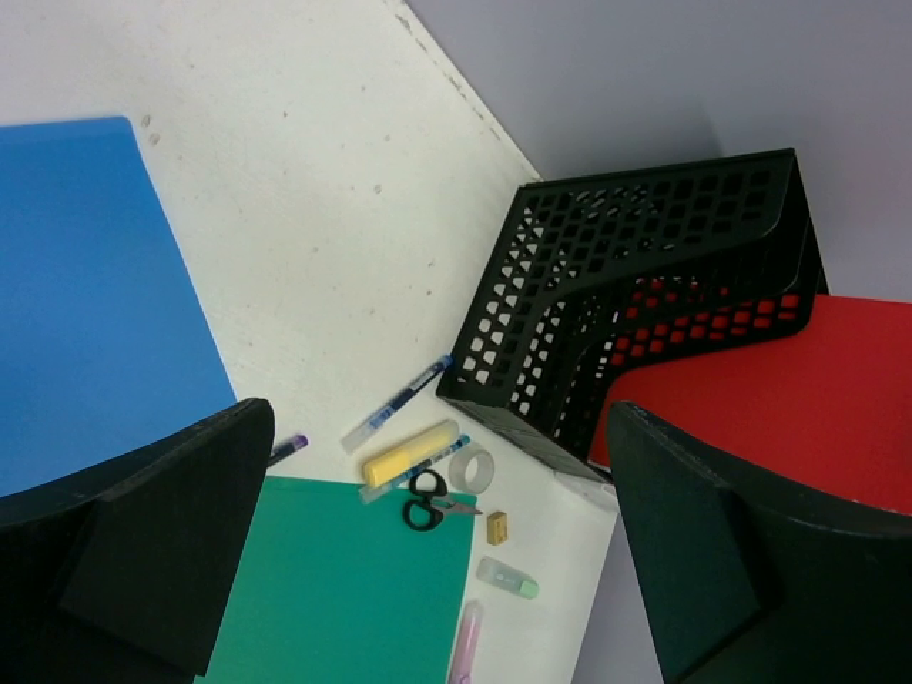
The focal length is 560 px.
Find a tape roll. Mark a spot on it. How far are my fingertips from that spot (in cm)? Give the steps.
Where the fingertips would meet: at (438, 410), depth ≈ 14.9 cm
Tape roll: at (460, 462), depth ≈ 57.9 cm
Forward = object depth - fingertip depth = 57.9 - 14.9 = 43.0 cm
Right of the fingertips ≈ 0.7 cm
Down from the fingertips ≈ 10.1 cm
Distance = √(forward² + right² + down²) = √(43.0² + 0.7² + 10.1²) = 44.2 cm
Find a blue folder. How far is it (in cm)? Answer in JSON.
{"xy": [111, 366], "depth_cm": 33.3}
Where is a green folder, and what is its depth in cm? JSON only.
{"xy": [346, 597], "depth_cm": 48.1}
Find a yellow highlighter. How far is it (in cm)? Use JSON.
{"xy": [394, 462], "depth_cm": 49.6}
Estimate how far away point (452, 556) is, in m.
0.579
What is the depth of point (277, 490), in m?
0.428
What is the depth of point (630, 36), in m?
0.443
